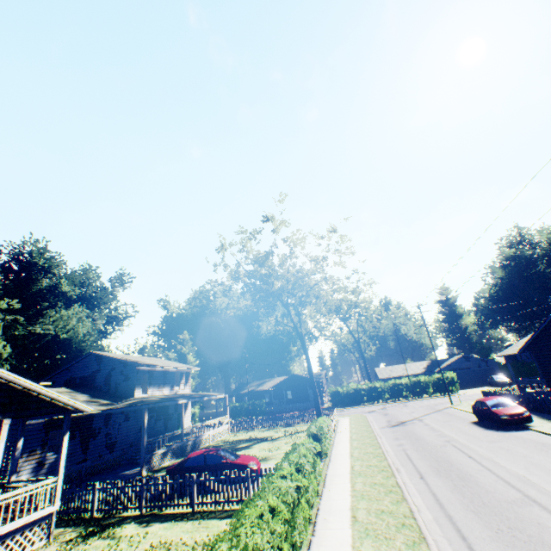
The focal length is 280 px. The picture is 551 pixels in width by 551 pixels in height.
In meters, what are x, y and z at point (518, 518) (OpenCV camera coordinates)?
(6.90, 6.90, 7.81)

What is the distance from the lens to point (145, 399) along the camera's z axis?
24.0 metres

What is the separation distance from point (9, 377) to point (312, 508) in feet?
39.2

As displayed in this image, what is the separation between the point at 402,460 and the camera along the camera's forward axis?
47.3 feet

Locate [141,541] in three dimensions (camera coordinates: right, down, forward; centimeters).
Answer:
(-462, 920, 952)

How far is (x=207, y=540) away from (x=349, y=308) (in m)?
53.9

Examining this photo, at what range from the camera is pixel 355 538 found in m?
7.76

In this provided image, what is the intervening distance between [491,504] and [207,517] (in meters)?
9.90

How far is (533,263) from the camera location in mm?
62406

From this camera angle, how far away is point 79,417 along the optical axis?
20453mm

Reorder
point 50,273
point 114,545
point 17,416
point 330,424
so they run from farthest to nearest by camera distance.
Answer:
point 50,273 > point 330,424 > point 17,416 > point 114,545

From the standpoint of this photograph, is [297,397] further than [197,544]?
Yes

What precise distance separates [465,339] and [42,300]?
287 feet

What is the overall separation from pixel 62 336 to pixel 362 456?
36511 millimetres

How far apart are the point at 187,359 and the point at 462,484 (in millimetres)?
57937

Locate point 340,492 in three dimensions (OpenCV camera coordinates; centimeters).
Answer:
(261, 872, 1105)

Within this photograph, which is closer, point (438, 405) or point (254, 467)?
point (254, 467)

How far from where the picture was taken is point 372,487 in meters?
11.1

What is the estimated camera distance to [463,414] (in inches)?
973

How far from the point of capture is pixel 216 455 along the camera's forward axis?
14.6 metres

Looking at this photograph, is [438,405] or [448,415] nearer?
[448,415]

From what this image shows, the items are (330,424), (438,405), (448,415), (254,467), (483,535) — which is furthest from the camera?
(438,405)

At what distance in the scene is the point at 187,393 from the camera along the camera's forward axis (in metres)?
31.8
